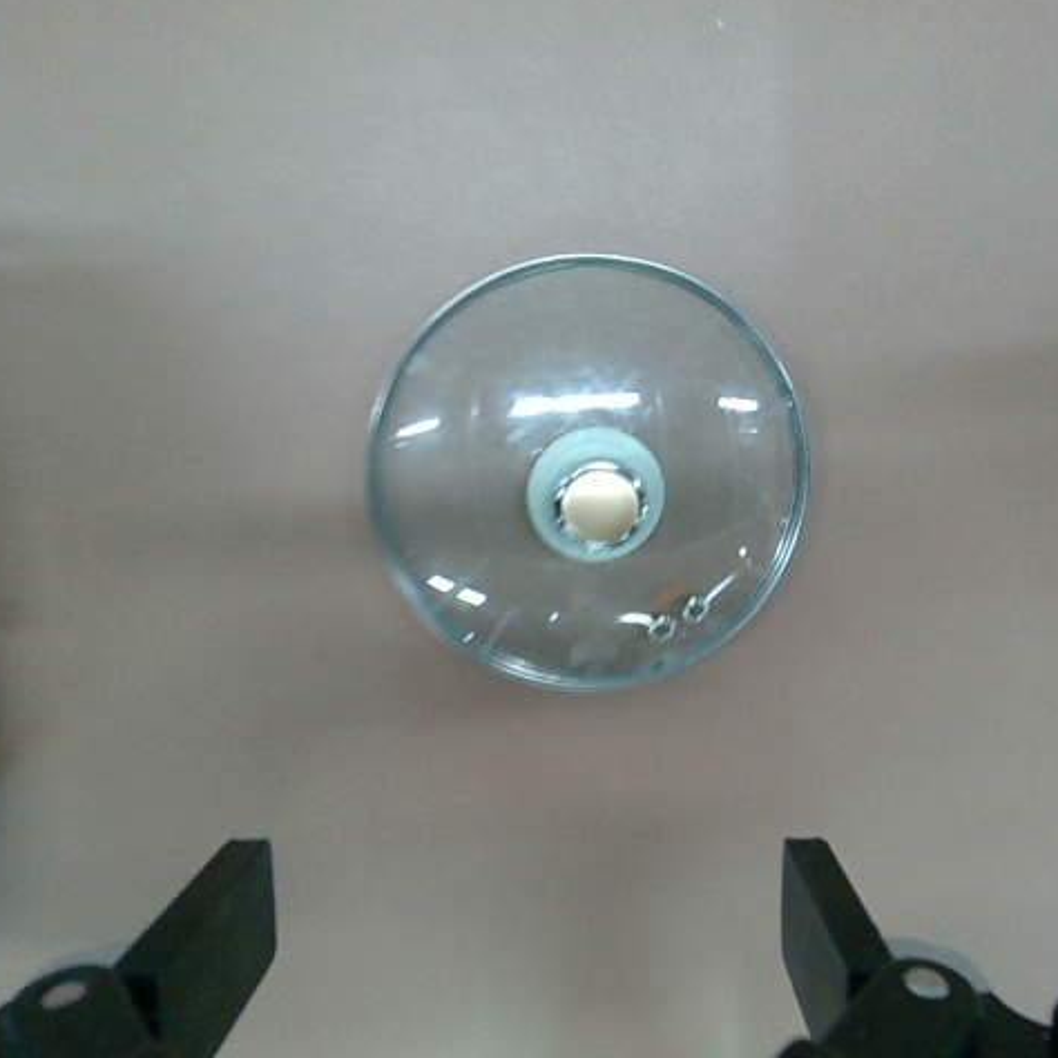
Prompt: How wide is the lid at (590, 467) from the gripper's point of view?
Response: Approx. 237 mm.

